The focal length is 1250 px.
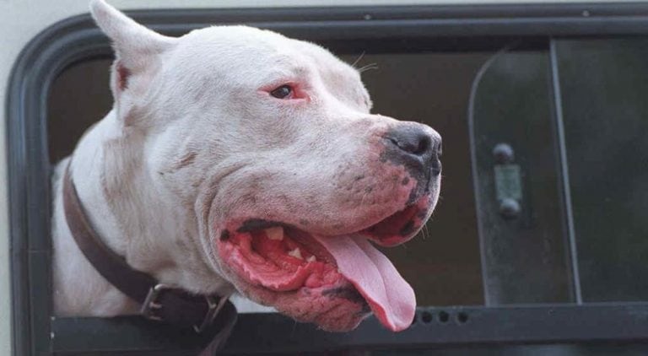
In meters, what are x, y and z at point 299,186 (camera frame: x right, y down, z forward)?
(-0.05, 0.02, 2.62)

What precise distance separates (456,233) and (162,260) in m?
1.41

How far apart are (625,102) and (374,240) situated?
83 centimetres

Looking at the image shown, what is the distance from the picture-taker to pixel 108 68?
135 inches

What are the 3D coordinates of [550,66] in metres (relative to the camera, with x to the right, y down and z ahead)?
(0.58, -0.29, 3.19)

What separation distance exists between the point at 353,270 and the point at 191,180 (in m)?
0.45

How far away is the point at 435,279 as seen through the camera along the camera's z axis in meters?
4.23

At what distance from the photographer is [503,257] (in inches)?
128

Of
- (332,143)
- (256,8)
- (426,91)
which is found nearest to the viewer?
(332,143)

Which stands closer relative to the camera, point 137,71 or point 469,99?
point 137,71

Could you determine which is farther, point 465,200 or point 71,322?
point 465,200

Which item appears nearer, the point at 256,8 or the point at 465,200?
the point at 256,8

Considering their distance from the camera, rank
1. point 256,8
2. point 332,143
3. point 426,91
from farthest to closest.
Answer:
point 426,91 → point 256,8 → point 332,143

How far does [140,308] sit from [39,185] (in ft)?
1.23

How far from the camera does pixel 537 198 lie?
3344 millimetres

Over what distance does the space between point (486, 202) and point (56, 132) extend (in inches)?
51.2

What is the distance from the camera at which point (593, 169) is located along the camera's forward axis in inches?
122

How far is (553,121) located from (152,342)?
115cm

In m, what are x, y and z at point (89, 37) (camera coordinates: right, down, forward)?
(-0.58, -0.35, 3.07)

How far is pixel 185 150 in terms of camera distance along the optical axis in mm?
2805

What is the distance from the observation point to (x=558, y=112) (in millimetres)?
3125

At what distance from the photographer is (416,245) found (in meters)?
4.14

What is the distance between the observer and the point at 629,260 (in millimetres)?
3062
